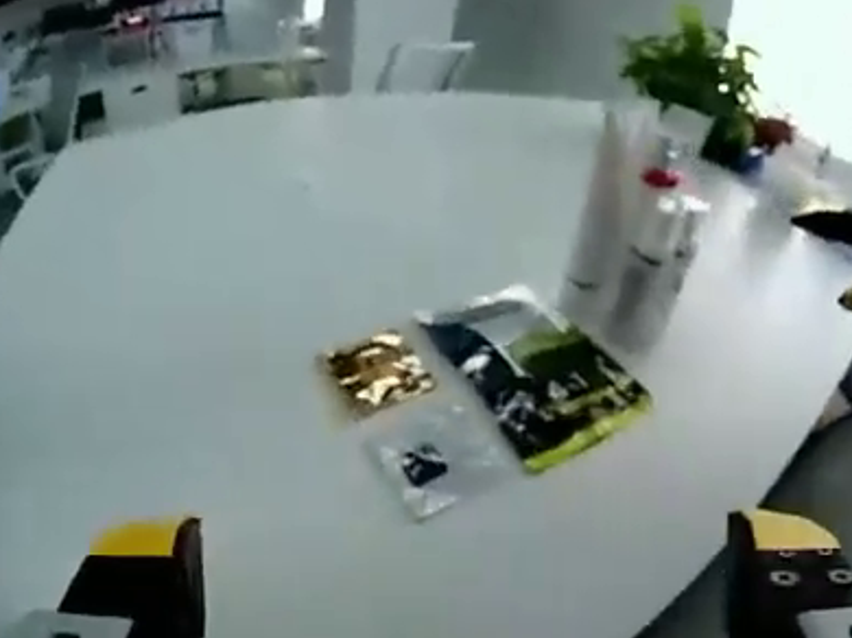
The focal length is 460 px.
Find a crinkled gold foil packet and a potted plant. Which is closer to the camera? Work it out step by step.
Crinkled gold foil packet: pixel (376, 374), depth ≈ 31.1 cm
Potted plant: pixel (689, 68), depth ≈ 86.4 cm
Depths: 31.1 < 86.4
Closer to the camera: crinkled gold foil packet
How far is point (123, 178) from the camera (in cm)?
56.9
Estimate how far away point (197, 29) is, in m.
2.102
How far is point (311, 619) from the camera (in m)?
0.178
